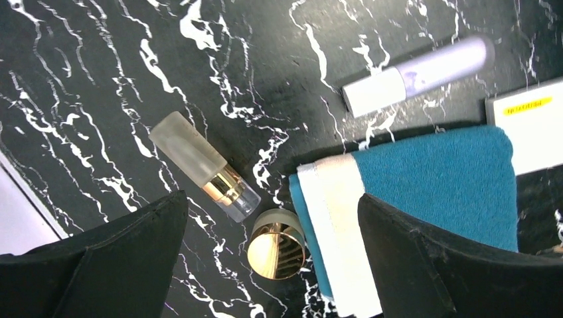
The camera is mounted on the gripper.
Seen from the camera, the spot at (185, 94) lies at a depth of 10.8 inches.
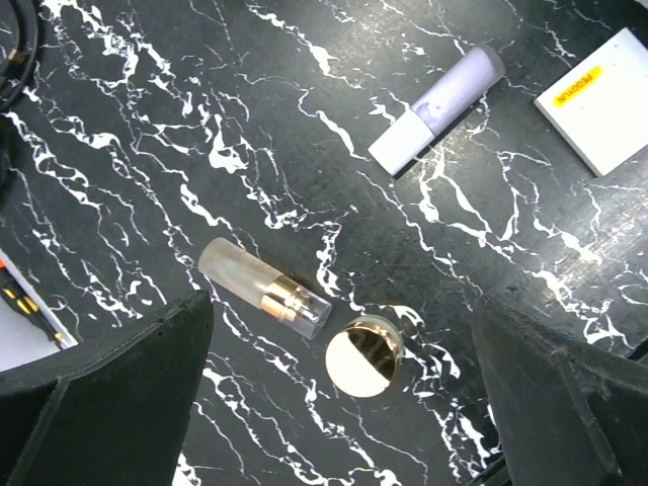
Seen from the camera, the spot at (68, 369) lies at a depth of 3.3 inches.
